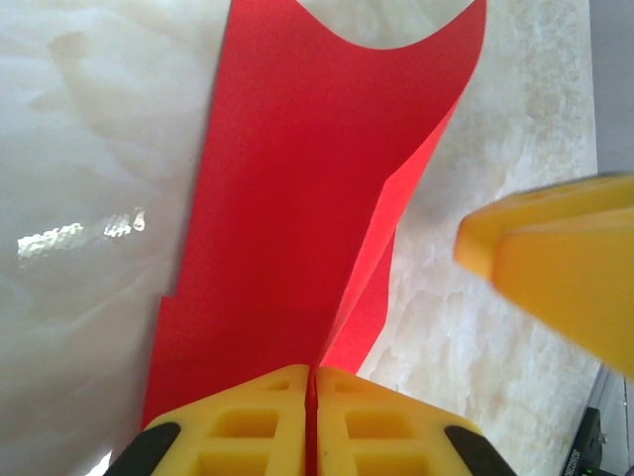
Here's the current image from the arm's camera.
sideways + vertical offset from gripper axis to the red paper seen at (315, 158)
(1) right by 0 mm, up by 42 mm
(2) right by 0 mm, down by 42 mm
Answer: 1
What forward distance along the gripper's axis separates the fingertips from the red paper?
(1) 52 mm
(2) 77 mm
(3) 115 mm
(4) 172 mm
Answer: 1
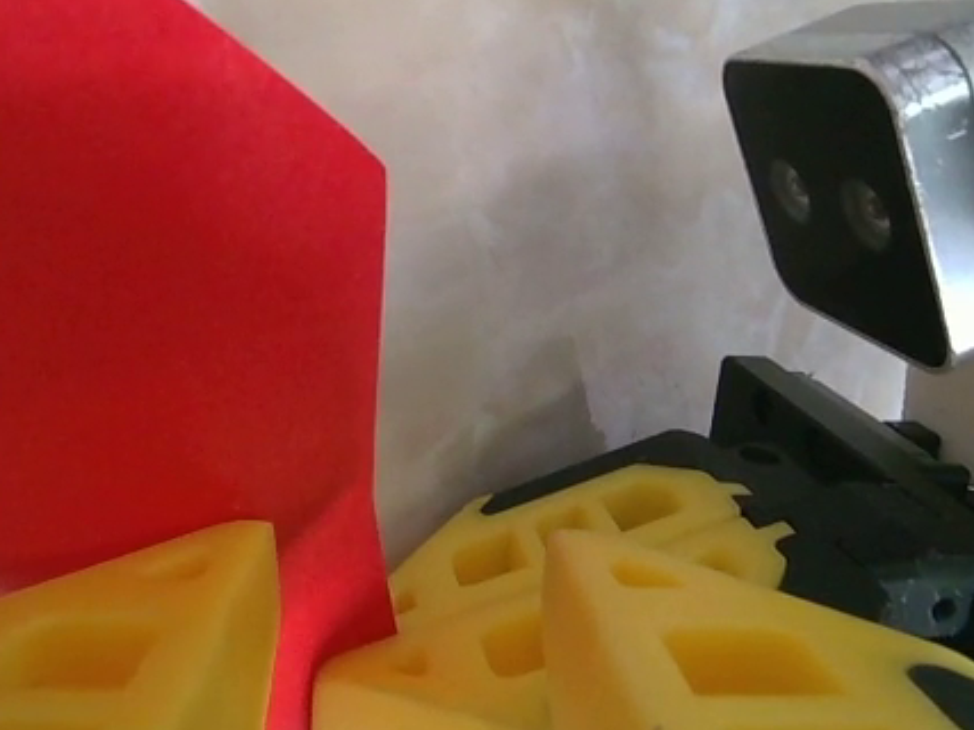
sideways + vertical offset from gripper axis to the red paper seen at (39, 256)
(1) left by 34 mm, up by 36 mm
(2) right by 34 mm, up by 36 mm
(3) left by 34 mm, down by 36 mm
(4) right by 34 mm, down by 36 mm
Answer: 1
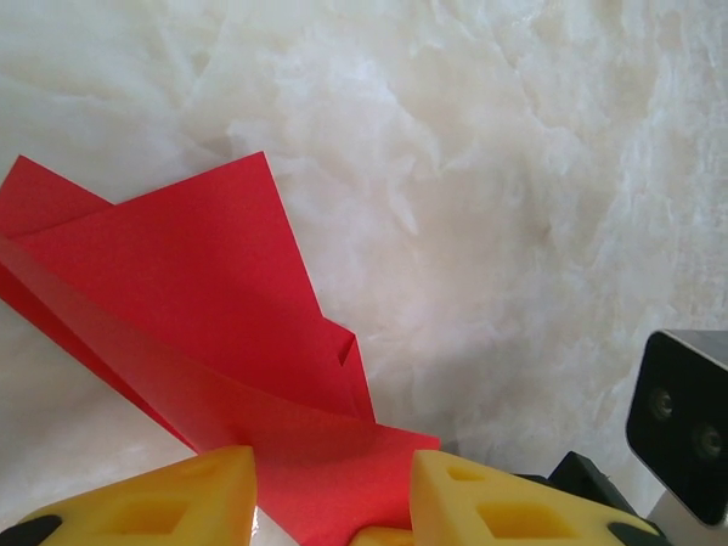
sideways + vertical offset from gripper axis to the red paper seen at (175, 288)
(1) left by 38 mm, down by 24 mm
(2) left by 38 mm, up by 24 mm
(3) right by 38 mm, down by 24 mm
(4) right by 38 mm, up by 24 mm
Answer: 2
